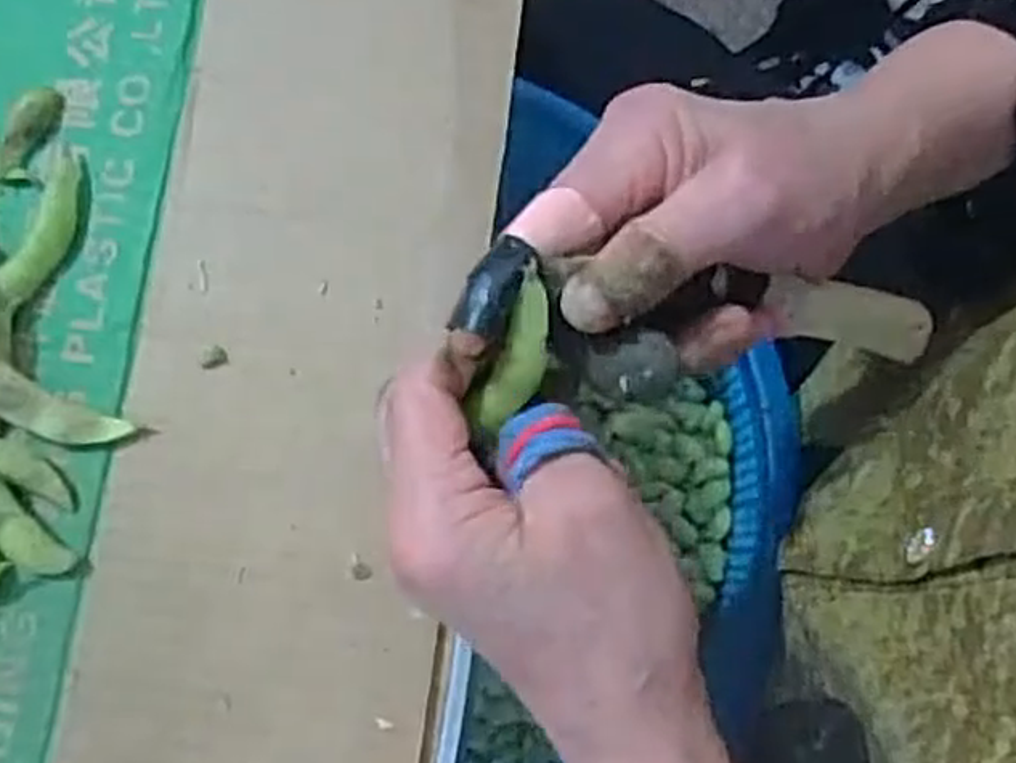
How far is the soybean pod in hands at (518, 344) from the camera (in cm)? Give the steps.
Edges: (546, 285), (474, 438)
Physical size ≈ 4.8 cm
Size in the image = √((546 - 474)² + (438 - 285)²) = 169 px
Focal length ≈ 1090 px
Depth = focal length × physical size / size in the image = 1090 × 4.8 / 169 = 31.0 cm
